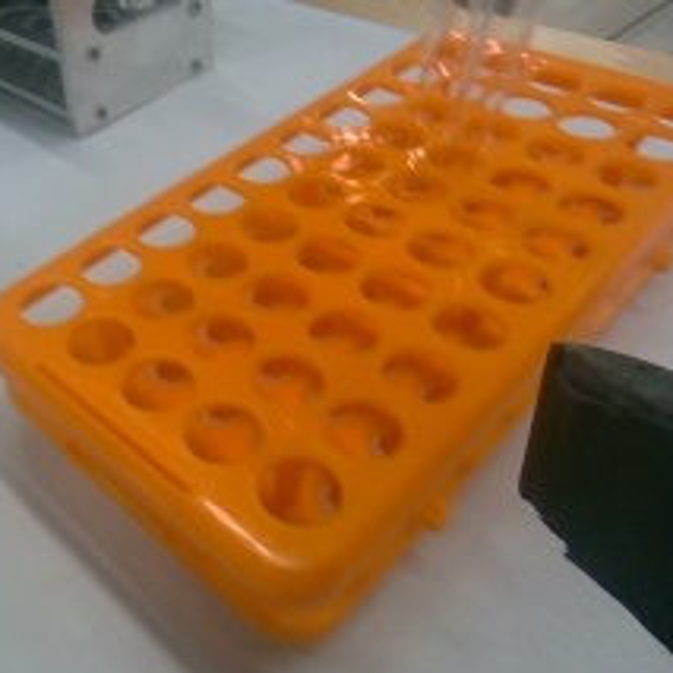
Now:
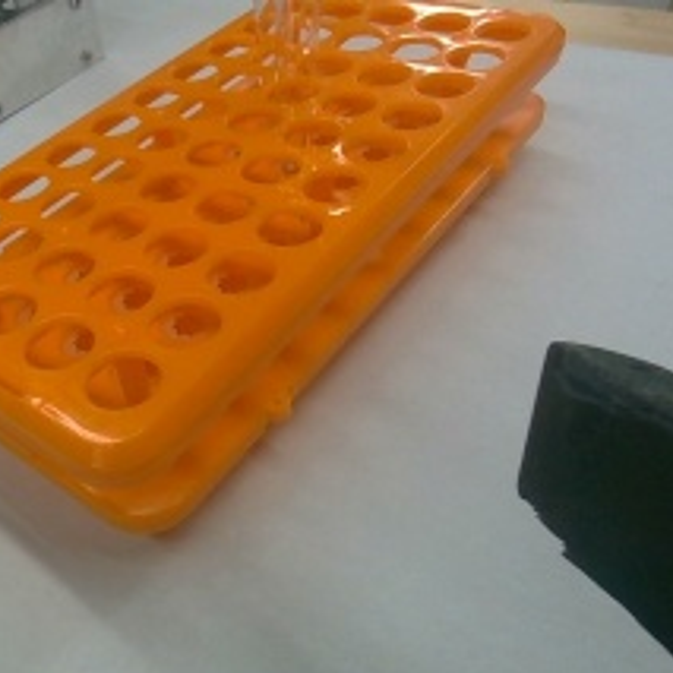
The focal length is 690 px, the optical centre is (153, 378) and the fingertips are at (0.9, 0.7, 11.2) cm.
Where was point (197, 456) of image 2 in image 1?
[365, 577]
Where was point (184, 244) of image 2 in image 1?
[354, 329]
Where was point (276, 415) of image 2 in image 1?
[428, 522]
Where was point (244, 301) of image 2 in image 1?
[427, 410]
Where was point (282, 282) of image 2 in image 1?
[468, 393]
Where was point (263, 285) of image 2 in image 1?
[447, 394]
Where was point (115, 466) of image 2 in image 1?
[292, 590]
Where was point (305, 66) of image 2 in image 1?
[466, 128]
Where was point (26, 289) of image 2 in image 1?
[181, 358]
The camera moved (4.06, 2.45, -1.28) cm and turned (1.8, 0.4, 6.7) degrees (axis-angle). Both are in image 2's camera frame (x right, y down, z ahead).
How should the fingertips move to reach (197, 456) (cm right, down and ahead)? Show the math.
In image 1: (365, 577)
Lens distortion: small
With the camera's turn undone = (365, 577) rotated by (-1.8, -0.4, -6.7) degrees = (385, 574)
Shift in x = 385 - 197 = 188 px
Pixels from centre = 385 - 153 = 232 px
Depth = (focal length * move right - pixels from centre * move ahead) / shift = (690 * 4.06 - 232 * (-1.28)) / 188 = (2801.4 - (-296.96)) / 188 = 3098.36 / 188 = 16.5 cm
Right of the camera = (x - centre x) * depth / focal length = (197 - 153) * 16.5 / 690 = 1.1 cm
Down from the camera = (y - centre y) * depth / focal length = (456 - 378) * 16.5 / 690 = 1.9 cm
From the fingertips = (right, down, depth) - fingertips = (1.1, 1.9, 16.5) - (0.9, 0.7, 11.2) = (0.2, 1.2, 5.3) cm
Is that point where the fingertips would close? no
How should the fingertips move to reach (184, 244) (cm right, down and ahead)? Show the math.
In image 1: (354, 329)
Lens distortion: small
With the camera's turn undone = (354, 329) rotated by (-1.8, -0.4, -6.7) degrees = (343, 328)
Shift in x = 343 - 184 = 159 px
Pixels from centre = 343 - 153 = 190 px
Depth = (focal length * move right - pixels from centre * move ahead) / shift = (690 * 4.06 - 190 * (-1.28)) / 159 = (2801.4 - (-243.2)) / 159 = 3044.6 / 159 = 19.1 cm
Right of the camera = (x - centre x) * depth / focal length = (184 - 153) * 19.1 / 690 = 0.9 cm
Down from the camera = (y - centre y) * depth / focal length = (244 - 378) * 19.1 / 690 = -3.7 cm
From the fingertips = (right, down, depth) - fingertips = (0.9, -3.7, 19.1) - (0.9, 0.7, 11.2) = (0.0, -4.4, 7.9) cm
Is that point where the fingertips would close? no
